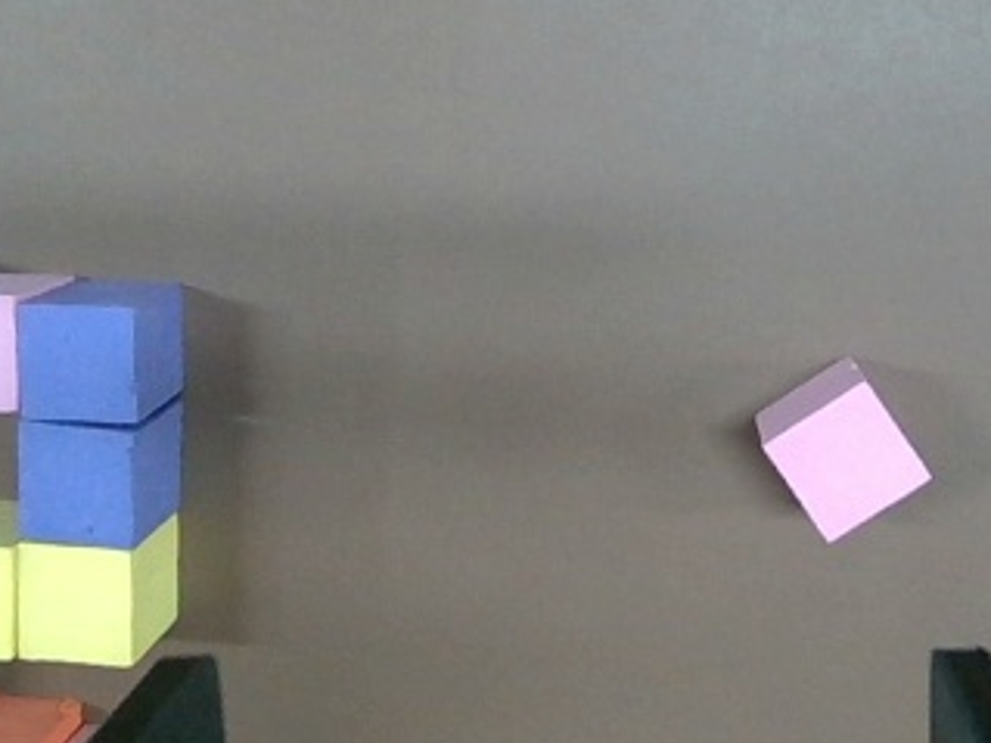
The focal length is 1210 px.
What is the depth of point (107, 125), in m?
0.63
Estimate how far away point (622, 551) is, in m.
0.65
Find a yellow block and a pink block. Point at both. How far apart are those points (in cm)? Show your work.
Yellow block: pixel (97, 604), depth ≈ 59.9 cm
Pink block: pixel (834, 443), depth ≈ 57.8 cm
Gap in the image plane ≈ 37.5 cm
Depth gap = 59.9 − 57.8 = 2.1 cm
Total distance = √(gap in the image plane² + depth gap²) = √(37.5² + 2.1²) = 37.6 cm
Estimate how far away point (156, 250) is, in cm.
63.8
